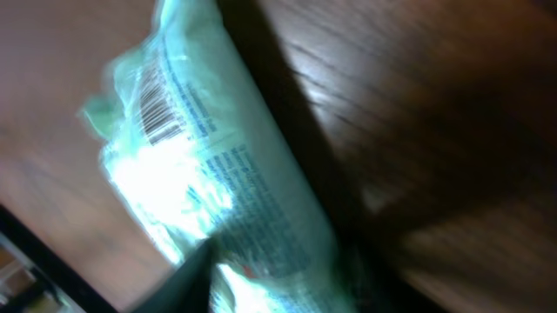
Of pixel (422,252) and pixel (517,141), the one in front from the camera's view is pixel (517,141).
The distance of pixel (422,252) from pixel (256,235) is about 51 mm.
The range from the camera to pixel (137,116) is 88 mm.
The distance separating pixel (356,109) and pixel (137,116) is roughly 66 mm.
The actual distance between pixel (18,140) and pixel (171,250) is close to 188 mm.
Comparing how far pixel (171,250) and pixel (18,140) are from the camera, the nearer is pixel (171,250).
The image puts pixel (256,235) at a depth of 81 mm.
